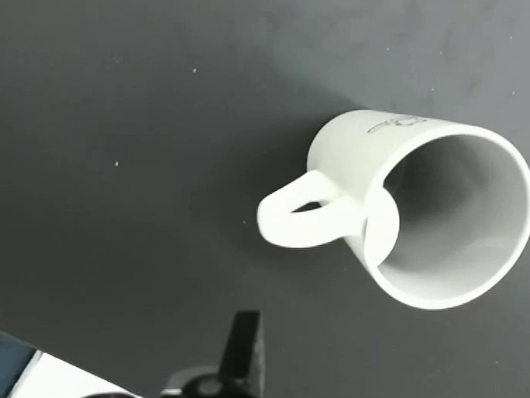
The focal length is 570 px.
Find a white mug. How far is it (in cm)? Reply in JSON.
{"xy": [418, 182], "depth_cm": 35.8}
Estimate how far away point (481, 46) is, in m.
0.361
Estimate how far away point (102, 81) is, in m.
0.311
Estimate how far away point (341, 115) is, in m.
0.347
